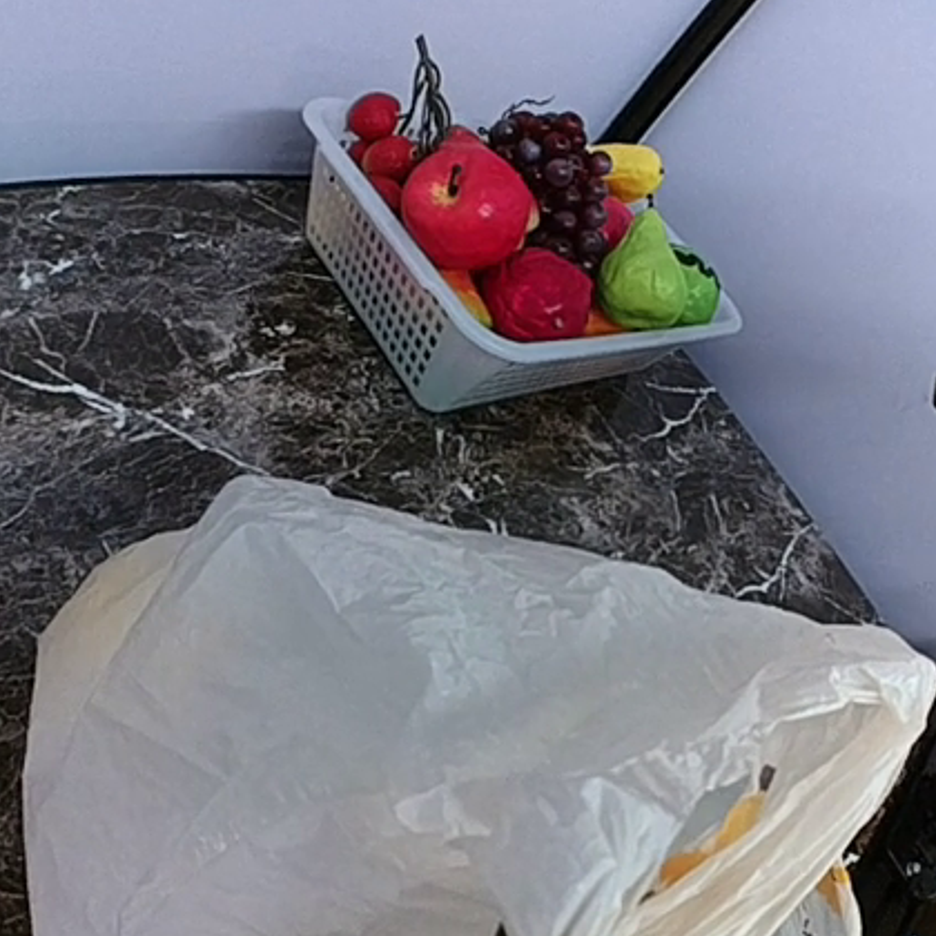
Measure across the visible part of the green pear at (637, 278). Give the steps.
Real span ≈ 6.9 cm
Edges: (622, 239), (658, 328)
Apparent span = sqrt((658 - 622)^2 + (328 - 239)^2) = 96 px
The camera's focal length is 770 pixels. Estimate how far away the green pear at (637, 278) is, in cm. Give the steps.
Distance from the camera = focal length * real span / apparent span = 770 * 6.9 / 96 = 55.3 cm
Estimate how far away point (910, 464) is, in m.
0.734
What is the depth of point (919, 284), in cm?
68.0
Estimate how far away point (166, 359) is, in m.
0.412
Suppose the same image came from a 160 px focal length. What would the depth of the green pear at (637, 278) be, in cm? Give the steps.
Distance from the camera = focal length * real span / apparent span = 160 * 6.9 / 96 = 11.5 cm
